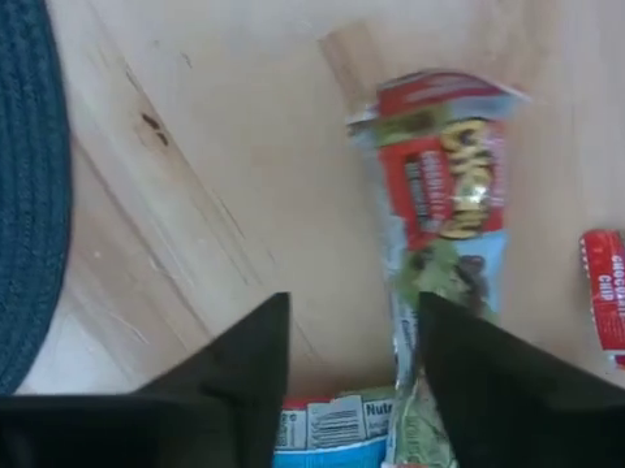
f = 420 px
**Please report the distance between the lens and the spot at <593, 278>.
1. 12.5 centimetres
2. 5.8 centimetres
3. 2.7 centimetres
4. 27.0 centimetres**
1

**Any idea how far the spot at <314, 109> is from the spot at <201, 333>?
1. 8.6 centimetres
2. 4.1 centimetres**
1

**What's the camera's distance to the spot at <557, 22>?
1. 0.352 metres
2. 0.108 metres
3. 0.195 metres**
2

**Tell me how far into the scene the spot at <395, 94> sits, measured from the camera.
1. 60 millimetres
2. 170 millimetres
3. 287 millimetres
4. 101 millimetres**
4

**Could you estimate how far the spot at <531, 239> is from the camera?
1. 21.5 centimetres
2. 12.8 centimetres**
2

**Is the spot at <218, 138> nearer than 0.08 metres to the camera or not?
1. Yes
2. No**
2

